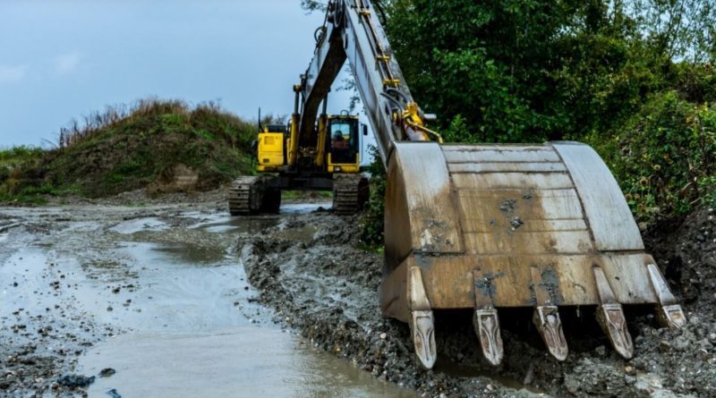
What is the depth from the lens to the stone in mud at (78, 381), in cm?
415.6
